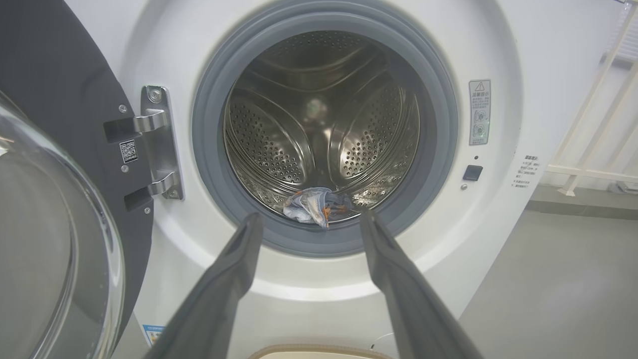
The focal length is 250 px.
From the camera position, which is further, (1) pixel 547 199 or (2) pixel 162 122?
(1) pixel 547 199

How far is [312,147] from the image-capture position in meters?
0.691

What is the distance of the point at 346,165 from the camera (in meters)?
0.723

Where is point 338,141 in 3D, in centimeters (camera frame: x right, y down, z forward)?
(5.5, -10.3, 69.0)

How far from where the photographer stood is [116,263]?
160 mm

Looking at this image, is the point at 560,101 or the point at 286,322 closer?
the point at 560,101

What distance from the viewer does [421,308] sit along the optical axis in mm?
62

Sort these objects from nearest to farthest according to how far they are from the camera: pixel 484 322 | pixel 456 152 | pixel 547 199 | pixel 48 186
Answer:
pixel 48 186, pixel 456 152, pixel 484 322, pixel 547 199

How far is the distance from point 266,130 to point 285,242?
0.372 m

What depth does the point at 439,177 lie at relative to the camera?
1.135 ft

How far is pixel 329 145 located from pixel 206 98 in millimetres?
439

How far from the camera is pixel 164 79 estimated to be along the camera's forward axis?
27.3 centimetres

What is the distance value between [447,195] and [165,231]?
16.09 inches

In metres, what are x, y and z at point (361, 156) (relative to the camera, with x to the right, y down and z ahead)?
(0.124, -0.065, 0.716)

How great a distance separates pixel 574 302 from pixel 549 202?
753 millimetres

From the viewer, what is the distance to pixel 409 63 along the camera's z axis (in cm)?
28.3

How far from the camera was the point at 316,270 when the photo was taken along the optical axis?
40.5cm

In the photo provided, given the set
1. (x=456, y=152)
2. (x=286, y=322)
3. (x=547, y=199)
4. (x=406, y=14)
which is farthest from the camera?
(x=547, y=199)

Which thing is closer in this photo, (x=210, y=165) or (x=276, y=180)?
(x=210, y=165)

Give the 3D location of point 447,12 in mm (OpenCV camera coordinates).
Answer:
(136, -177, 263)

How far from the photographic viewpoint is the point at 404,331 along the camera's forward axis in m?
0.061

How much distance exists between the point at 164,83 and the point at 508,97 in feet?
1.325

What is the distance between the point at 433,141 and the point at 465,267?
23.1 centimetres
